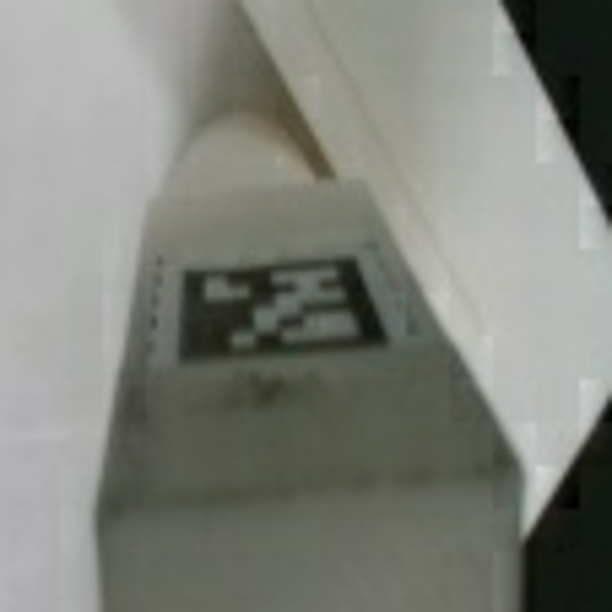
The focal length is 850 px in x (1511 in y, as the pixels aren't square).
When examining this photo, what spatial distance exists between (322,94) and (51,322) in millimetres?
57

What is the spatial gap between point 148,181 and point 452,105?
54 millimetres

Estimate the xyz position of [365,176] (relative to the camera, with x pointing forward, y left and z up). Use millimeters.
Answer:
(131, -9, 11)

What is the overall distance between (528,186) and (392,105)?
23mm

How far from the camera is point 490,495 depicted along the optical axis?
61 millimetres

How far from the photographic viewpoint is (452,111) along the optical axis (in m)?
0.132

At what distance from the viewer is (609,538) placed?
17.7cm

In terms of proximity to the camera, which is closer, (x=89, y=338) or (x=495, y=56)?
(x=495, y=56)

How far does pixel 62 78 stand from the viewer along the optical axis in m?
0.147

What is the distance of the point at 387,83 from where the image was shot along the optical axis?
5.11 inches

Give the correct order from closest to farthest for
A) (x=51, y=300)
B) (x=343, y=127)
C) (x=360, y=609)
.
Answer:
(x=360, y=609) → (x=343, y=127) → (x=51, y=300)

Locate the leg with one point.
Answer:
(289, 533)

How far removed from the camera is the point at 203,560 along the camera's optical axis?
2.33 inches

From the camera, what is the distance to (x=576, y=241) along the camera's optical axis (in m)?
0.138

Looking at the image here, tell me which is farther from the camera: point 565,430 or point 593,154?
point 593,154

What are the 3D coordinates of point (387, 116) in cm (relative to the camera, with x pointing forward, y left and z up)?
(13.1, -1.2, 1.6)

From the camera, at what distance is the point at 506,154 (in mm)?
134
